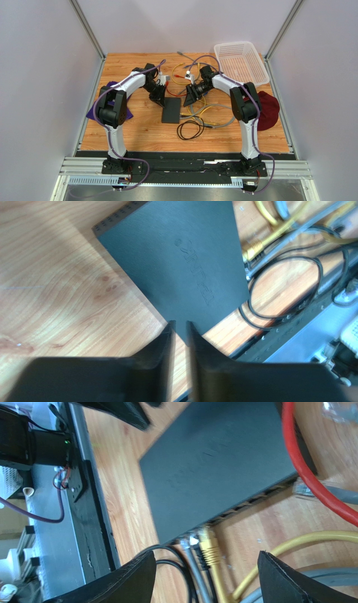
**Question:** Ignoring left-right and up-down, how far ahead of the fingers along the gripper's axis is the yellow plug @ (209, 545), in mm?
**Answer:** The approach depth from the fingertips to the yellow plug @ (209, 545) is about 39 mm.

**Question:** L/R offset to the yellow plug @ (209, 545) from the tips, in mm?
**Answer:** Relative to the jaws, the side-to-side position of the yellow plug @ (209, 545) is 3 mm to the right.

